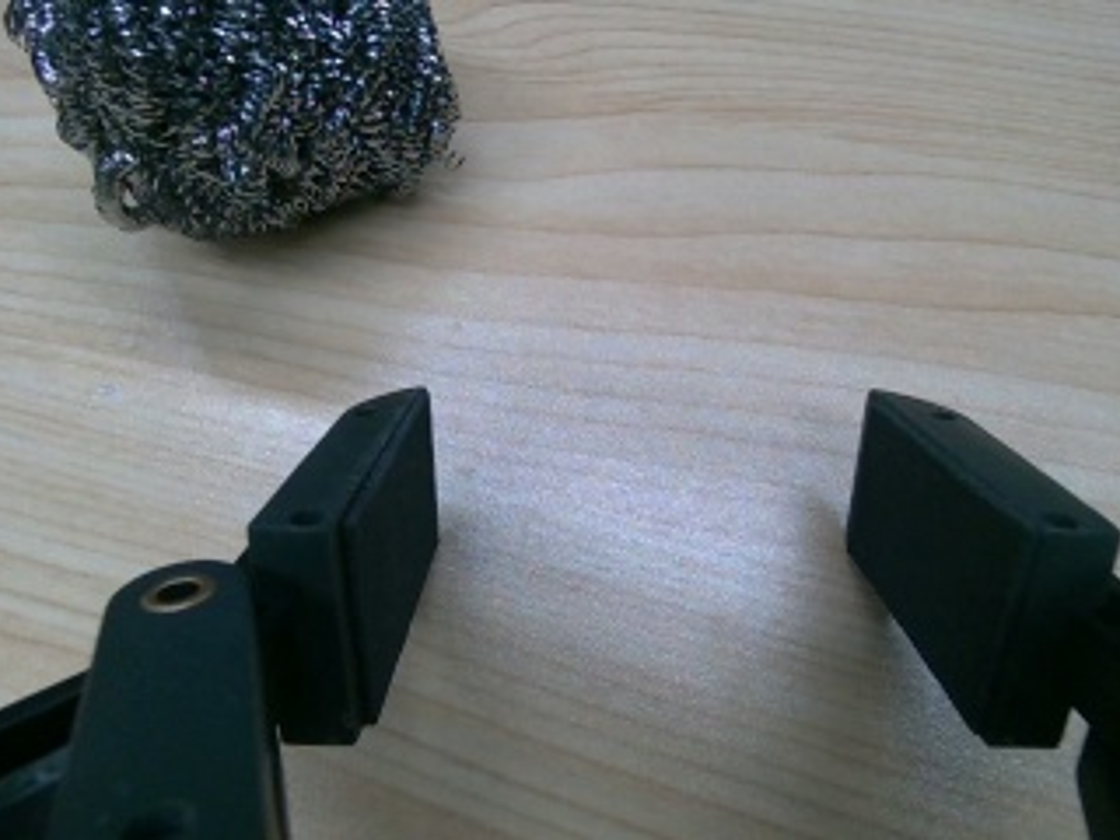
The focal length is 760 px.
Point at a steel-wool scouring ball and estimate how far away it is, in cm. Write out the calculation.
Pixel: (253, 110)
Edge pixels: (61, 119), (456, 119)
Size in pixels = 456 - 61 = 395 px
Actual size ≈ 5.6 cm
Distance = focal length * actual size / size in pixels = 760 * 5.6 / 395 = 10.8 cm
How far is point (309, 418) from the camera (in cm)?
11.8
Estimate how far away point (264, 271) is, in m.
0.131
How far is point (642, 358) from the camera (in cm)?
12.3
